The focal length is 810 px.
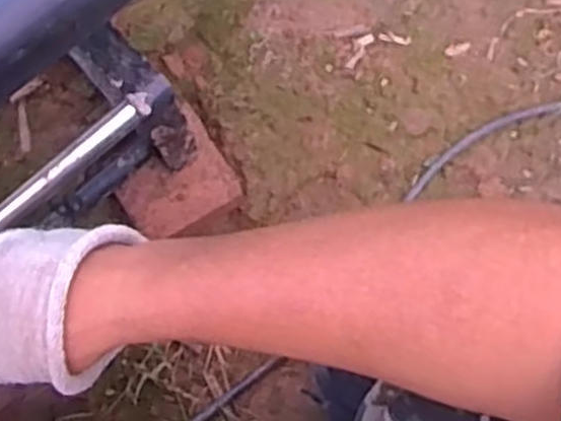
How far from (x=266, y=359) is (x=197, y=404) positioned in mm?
87

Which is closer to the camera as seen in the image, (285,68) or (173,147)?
(173,147)

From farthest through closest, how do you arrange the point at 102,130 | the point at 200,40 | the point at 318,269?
the point at 200,40 > the point at 102,130 > the point at 318,269

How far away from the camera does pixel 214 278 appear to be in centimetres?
37.2

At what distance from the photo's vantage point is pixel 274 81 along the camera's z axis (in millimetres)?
880

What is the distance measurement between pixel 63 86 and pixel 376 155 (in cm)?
34.2

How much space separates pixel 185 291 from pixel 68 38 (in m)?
0.301

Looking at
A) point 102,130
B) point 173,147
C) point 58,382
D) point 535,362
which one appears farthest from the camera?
point 173,147

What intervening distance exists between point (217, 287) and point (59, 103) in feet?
1.701

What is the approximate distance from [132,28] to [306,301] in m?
0.560

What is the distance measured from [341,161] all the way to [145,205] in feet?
0.716

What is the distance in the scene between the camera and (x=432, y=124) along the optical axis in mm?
902

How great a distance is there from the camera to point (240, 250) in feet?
1.234

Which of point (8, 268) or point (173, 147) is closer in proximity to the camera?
point (8, 268)

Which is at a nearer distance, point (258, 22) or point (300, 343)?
point (300, 343)

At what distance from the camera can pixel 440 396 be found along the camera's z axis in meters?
0.342

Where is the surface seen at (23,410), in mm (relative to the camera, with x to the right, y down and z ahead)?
(-261, 204, 796)

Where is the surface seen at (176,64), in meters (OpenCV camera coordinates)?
(-0.112, -0.157, 0.859)

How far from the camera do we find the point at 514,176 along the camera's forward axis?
904mm

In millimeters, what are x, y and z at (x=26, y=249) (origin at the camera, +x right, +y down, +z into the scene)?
(-134, 21, 414)

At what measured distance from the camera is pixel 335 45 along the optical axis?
0.898 meters

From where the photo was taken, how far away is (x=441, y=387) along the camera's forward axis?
1.118ft

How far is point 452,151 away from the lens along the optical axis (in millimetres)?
902
